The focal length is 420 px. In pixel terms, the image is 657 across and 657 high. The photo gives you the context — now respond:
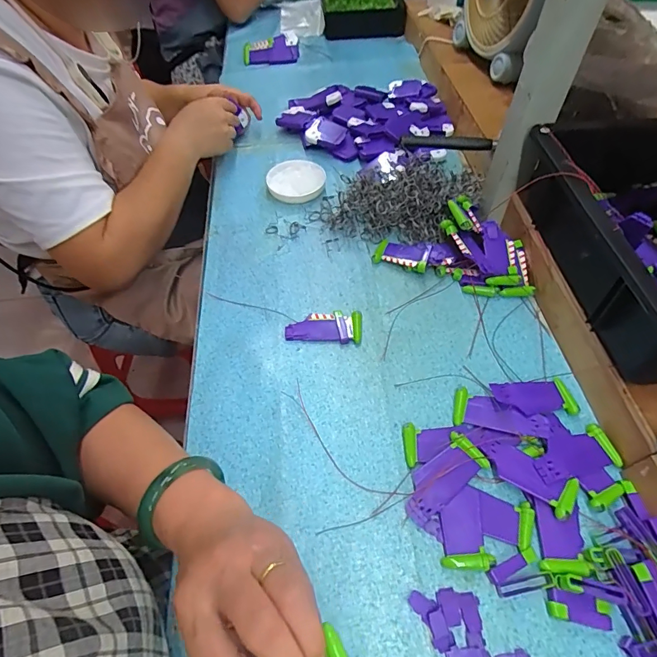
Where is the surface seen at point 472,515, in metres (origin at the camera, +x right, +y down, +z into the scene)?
(0.130, 0.169, 0.378)

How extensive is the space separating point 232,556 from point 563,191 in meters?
0.449

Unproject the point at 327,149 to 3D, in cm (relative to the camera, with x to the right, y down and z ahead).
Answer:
(-0.1, -30.8, 71.9)

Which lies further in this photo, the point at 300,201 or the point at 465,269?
the point at 300,201

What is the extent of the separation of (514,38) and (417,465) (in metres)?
0.679

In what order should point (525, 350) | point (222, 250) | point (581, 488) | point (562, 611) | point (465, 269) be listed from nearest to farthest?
1. point (562, 611)
2. point (581, 488)
3. point (525, 350)
4. point (465, 269)
5. point (222, 250)

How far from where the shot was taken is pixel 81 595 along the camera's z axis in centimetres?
23.4

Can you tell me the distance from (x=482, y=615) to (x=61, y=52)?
79.9 centimetres

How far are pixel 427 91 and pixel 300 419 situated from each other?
2.195ft

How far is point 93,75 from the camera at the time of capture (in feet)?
1.987

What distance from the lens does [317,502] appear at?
394 mm

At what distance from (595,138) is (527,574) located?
1.483ft

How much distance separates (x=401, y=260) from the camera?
1.793 ft

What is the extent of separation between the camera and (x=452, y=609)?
33.9 centimetres

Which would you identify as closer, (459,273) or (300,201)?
(459,273)

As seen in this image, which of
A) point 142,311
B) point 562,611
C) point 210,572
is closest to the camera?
point 210,572

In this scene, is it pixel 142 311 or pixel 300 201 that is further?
pixel 142 311

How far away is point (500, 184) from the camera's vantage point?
549 millimetres

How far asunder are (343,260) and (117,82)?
467 millimetres

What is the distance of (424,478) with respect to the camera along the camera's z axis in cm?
39.1

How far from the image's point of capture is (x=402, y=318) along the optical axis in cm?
50.9

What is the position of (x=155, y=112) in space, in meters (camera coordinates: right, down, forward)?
(-0.304, -0.378, 0.732)

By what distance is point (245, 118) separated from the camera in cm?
74.3
